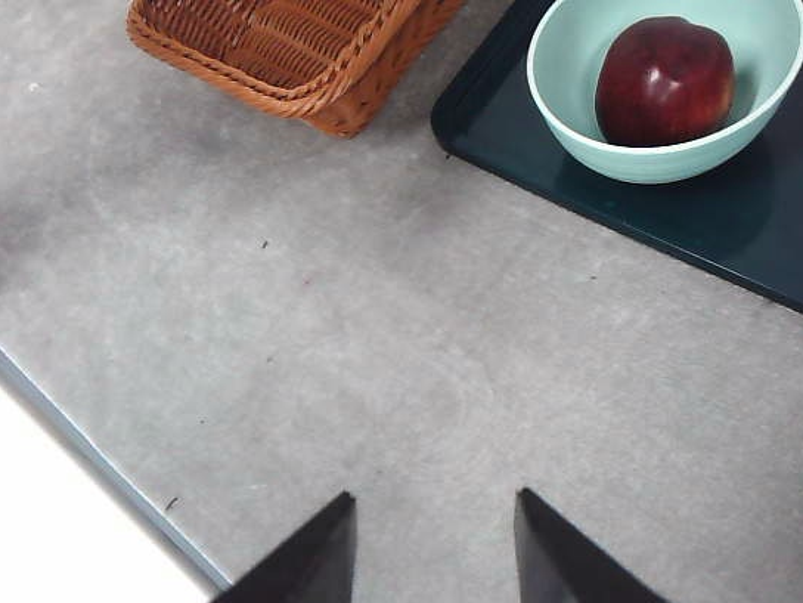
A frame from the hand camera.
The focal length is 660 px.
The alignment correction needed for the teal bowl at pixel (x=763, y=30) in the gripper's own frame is 15.5 cm to the right and 10.0 cm up.
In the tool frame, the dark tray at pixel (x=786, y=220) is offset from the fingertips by 16.3 cm to the right, 1.7 cm up and 20.7 cm forward.
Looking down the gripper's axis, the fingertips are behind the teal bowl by 24.3 cm.
